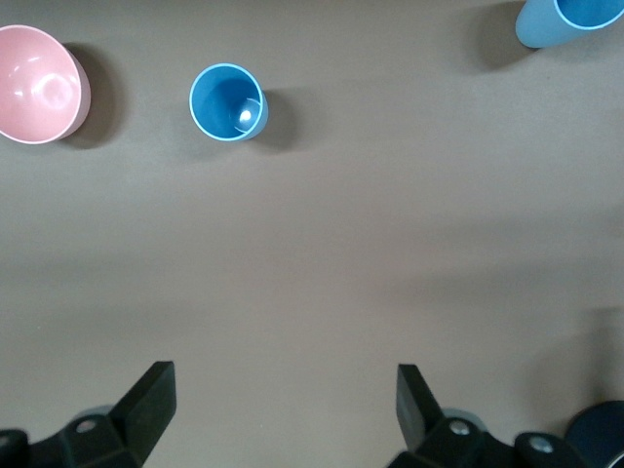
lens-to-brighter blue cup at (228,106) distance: 48.0 cm
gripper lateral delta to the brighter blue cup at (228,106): Left 9.6 cm
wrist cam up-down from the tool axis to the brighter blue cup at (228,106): Up 18.6 cm
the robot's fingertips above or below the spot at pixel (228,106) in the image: Below
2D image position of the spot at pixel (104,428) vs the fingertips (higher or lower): Lower
